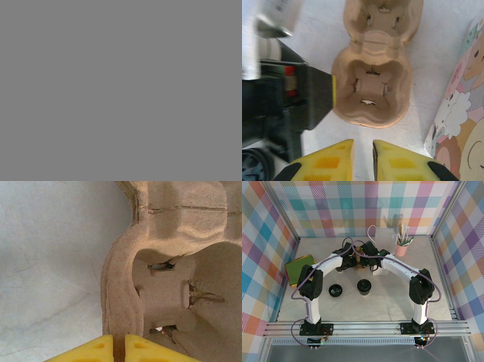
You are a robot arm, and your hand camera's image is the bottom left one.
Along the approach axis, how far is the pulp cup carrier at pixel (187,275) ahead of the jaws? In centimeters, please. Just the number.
6.9

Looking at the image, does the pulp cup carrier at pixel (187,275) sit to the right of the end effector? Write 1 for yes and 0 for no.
1

